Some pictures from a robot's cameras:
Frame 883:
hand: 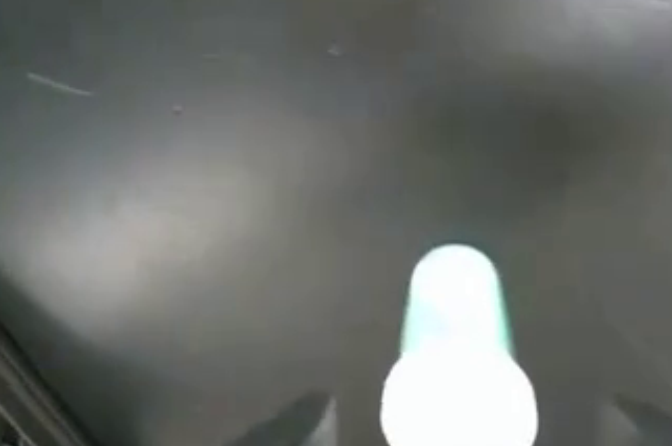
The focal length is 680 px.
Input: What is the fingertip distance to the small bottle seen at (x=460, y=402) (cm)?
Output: 0.8 cm
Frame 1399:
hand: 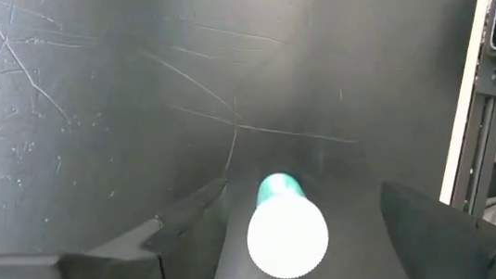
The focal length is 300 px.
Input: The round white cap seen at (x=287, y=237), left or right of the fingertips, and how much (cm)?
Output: 0.7 cm left
